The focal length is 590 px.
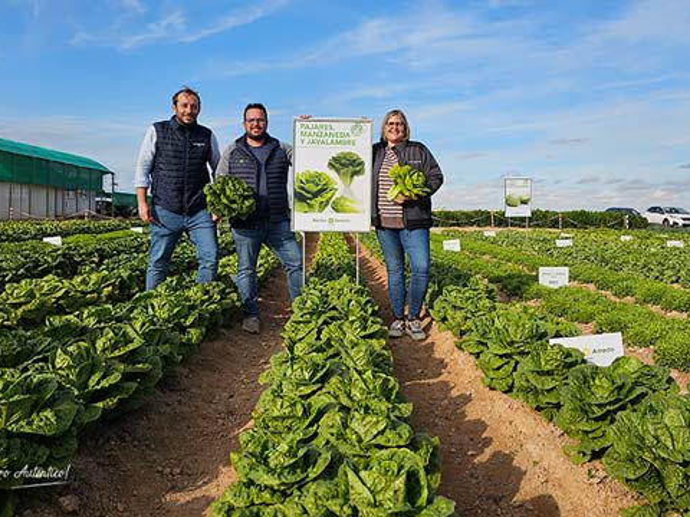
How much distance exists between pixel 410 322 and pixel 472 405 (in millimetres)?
2322

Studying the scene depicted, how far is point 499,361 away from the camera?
4.82 meters

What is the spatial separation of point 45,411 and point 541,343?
3442 millimetres

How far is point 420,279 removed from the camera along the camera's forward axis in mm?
6843

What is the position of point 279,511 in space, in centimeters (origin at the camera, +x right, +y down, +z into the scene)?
(-27, 106, 246)

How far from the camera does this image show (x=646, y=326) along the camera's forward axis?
7.02 meters

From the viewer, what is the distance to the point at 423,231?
676 centimetres

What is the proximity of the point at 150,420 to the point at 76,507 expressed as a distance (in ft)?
4.16

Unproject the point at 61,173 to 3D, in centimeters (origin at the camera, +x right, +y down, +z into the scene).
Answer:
(-2107, -635, 4341)

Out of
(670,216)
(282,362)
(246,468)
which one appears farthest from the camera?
(670,216)

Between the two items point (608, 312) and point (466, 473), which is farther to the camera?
point (608, 312)

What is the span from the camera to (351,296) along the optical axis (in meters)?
6.32

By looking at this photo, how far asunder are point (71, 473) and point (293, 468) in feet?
5.06

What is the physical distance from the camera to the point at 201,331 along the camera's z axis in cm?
570

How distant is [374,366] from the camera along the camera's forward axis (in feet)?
13.5

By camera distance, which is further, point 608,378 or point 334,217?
point 334,217

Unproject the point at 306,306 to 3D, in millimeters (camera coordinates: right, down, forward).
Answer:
(-376, 475, 5814)

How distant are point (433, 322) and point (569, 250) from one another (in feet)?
41.5

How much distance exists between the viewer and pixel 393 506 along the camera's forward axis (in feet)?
7.43

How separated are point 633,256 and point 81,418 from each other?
15.8 metres

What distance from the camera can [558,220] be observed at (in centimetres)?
4583

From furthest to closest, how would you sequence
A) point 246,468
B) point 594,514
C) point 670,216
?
point 670,216
point 594,514
point 246,468

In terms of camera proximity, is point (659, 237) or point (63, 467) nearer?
point (63, 467)
